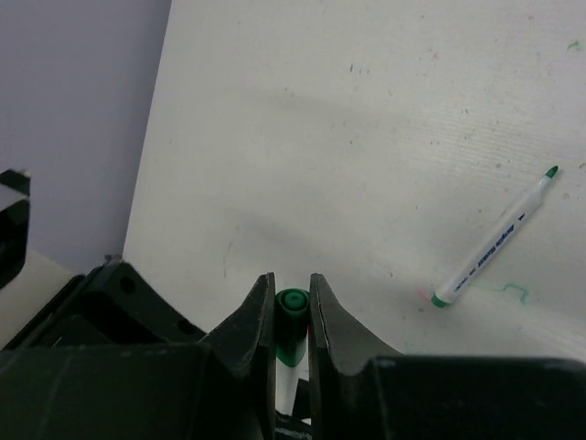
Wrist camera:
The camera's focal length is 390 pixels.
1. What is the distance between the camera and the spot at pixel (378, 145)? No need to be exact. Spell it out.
Thirty-one centimetres.
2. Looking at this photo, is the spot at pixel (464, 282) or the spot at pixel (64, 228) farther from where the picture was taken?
The spot at pixel (64, 228).
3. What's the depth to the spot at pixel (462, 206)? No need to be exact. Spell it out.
Twenty-six centimetres.
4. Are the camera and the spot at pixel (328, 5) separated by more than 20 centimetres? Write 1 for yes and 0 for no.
1
